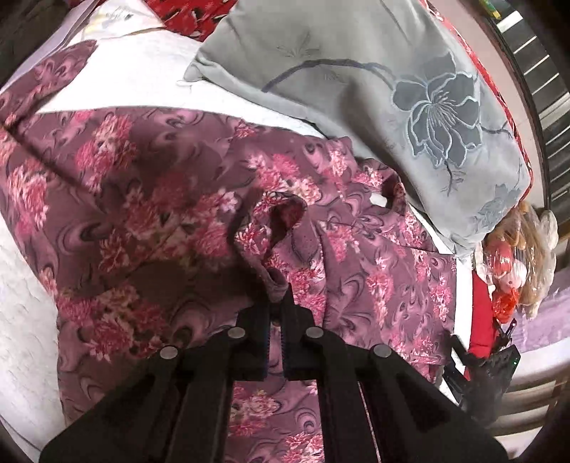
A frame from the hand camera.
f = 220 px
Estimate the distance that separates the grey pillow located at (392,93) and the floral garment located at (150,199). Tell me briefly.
Just about 20.8 centimetres.
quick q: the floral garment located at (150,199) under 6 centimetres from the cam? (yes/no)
no
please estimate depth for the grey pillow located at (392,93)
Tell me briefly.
It's about 14.5 centimetres away.
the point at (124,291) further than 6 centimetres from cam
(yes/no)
yes
